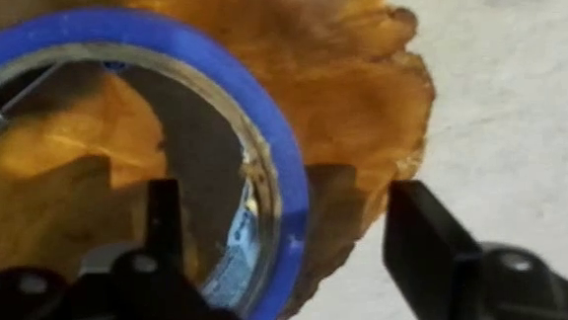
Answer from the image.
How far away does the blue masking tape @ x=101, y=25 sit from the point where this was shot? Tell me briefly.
The z-distance from the camera to the blue masking tape @ x=101, y=25 is 146 millimetres.

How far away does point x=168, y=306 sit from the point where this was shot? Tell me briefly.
The z-distance from the camera to point x=168, y=306 is 107 millimetres.

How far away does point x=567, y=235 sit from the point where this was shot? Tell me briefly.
The z-distance from the camera to point x=567, y=235 is 311 millimetres.

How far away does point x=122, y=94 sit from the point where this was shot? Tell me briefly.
The z-distance from the camera to point x=122, y=94 is 180 millimetres.

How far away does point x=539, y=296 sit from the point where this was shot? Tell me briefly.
The z-distance from the camera to point x=539, y=296 is 123 millimetres.

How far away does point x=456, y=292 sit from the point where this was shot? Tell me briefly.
The z-distance from the camera to point x=456, y=292 is 141 millimetres.

